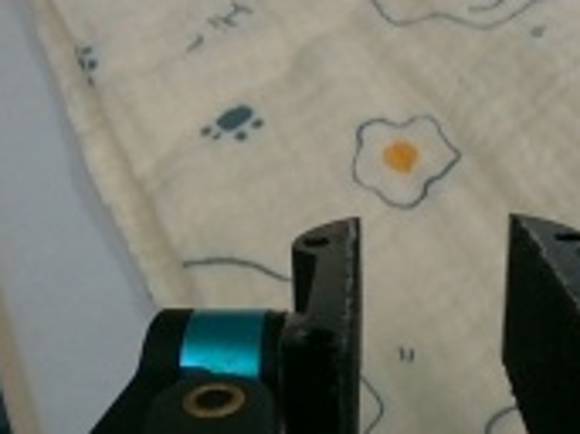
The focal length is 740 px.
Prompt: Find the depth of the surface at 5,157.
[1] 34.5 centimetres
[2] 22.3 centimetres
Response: 2

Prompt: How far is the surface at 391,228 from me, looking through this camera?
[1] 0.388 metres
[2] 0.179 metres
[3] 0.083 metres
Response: 2

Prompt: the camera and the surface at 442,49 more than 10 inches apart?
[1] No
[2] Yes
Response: 1

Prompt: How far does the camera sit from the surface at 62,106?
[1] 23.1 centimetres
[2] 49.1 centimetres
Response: 1

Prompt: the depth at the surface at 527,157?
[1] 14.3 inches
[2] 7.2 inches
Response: 2

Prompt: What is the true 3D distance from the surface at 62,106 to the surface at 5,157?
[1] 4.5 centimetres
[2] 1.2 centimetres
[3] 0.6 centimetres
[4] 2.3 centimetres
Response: 4

